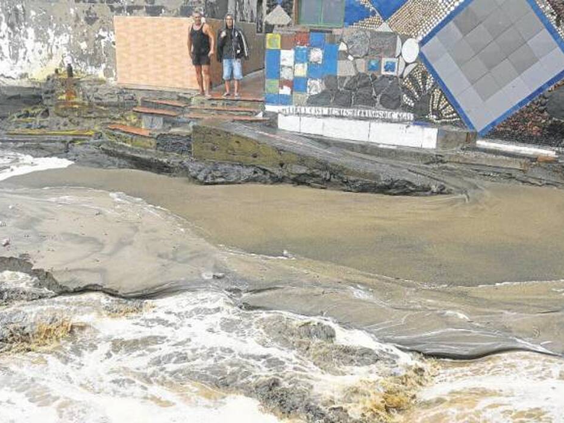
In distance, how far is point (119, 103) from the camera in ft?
34.5

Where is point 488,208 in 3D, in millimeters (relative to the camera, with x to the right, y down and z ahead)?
(2287, -37, 6230)

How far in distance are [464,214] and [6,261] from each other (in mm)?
4619

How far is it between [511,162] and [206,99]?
189 inches

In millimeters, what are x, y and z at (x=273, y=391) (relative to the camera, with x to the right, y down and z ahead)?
(-54, 1114, 3480)

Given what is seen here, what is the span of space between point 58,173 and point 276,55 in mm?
3625

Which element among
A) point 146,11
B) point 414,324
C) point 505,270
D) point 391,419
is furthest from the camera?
point 146,11

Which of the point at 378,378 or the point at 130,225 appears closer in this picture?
the point at 378,378

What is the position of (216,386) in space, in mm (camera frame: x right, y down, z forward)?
(-414, 1108, 3570)

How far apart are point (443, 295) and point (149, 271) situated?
251 cm

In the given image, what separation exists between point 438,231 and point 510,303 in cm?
148

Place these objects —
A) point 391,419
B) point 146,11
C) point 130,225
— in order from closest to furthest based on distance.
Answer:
point 391,419 < point 130,225 < point 146,11

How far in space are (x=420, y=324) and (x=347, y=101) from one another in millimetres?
4505

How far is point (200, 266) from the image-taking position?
5.08 meters

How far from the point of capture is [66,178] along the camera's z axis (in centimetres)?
798

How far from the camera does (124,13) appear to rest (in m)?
10.5

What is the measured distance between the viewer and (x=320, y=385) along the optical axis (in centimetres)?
354

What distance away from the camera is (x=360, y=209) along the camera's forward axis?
638cm

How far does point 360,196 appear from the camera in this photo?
686cm

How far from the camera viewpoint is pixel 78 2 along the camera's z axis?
1071 centimetres

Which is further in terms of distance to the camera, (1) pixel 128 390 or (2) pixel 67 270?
(2) pixel 67 270

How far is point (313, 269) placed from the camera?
4.99 meters

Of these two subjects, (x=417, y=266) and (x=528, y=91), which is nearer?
(x=417, y=266)
